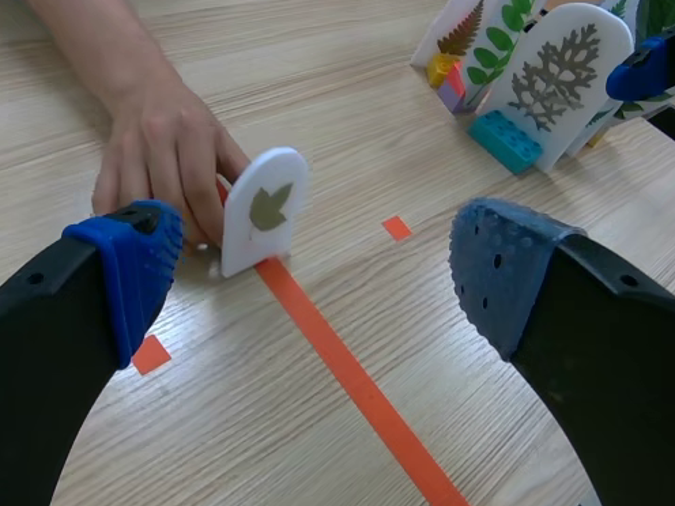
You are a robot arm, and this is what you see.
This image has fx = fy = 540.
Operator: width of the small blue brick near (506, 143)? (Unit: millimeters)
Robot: 36 millimeters
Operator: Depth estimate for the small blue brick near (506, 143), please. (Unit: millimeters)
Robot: 509 millimeters
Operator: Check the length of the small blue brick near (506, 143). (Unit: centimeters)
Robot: 6.9 centimeters
